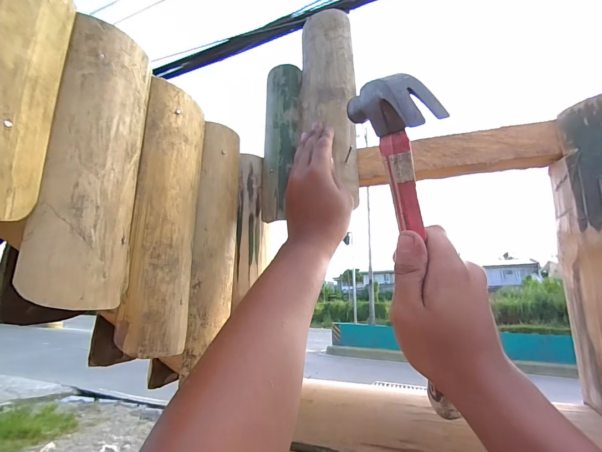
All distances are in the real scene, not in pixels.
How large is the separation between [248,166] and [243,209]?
0.190 ft

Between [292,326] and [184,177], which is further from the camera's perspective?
[184,177]

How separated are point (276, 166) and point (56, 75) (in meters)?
0.24

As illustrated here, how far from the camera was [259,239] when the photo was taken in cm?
40.5

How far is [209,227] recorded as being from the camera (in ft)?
1.08

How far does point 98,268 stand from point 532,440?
0.27m

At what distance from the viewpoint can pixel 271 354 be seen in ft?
0.70

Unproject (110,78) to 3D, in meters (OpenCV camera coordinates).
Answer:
(-0.133, -0.103, 0.220)

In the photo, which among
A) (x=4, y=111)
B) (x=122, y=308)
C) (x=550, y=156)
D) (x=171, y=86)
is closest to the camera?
(x=4, y=111)

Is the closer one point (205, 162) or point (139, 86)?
point (139, 86)

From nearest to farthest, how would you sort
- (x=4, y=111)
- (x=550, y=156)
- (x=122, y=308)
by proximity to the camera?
(x=4, y=111) → (x=122, y=308) → (x=550, y=156)

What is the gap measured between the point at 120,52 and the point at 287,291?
0.711 ft

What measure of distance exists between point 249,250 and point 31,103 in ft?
0.83

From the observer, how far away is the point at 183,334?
0.934 ft

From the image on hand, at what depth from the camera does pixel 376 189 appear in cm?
55.1

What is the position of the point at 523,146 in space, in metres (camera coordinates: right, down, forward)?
(0.232, -0.083, 0.330)

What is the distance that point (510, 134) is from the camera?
33.8 cm

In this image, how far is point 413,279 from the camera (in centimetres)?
22.4

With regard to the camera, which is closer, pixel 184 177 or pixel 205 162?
pixel 184 177

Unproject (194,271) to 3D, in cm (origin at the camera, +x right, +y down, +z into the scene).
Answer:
(-10.6, 4.5, 31.3)

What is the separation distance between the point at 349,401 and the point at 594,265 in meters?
0.26

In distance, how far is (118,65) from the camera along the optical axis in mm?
226

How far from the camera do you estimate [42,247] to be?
0.583 feet
